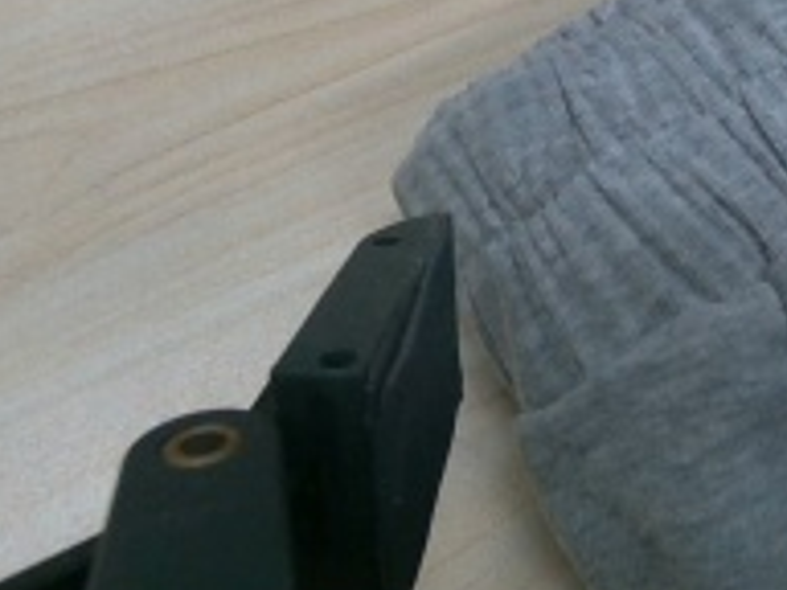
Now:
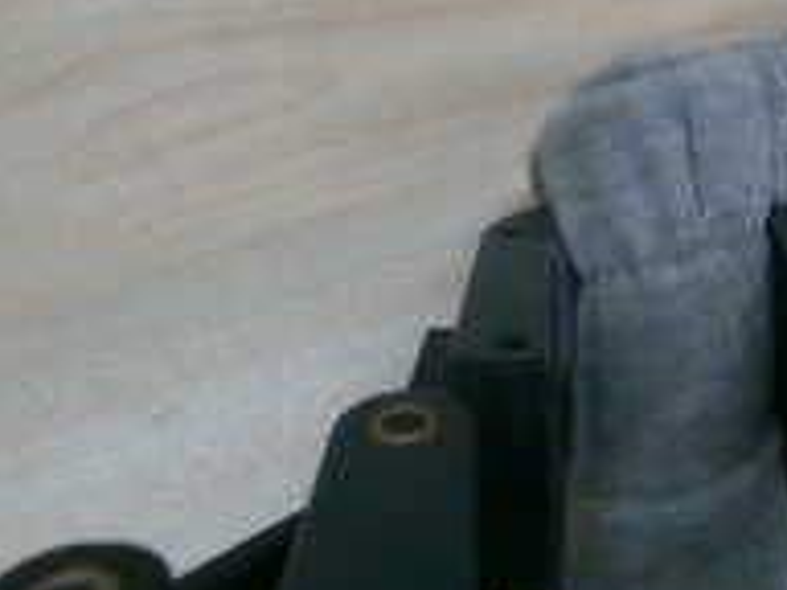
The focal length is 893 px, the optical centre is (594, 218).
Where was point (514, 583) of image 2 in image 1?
on the gripper
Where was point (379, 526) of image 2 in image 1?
on the gripper
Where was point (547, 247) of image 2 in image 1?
on the gripper
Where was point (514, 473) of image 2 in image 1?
on the gripper
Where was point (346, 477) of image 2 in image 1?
on the gripper
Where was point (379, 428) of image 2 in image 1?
on the gripper
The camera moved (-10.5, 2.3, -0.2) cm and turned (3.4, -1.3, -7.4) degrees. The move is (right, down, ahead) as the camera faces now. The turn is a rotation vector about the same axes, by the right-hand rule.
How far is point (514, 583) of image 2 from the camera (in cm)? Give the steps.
Match in image 1: it moves with the camera, so can't triangulate
Depth ≈ 7.4 cm
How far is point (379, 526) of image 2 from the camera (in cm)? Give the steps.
Match in image 1: it moves with the camera, so can't triangulate
Depth ≈ 5.8 cm
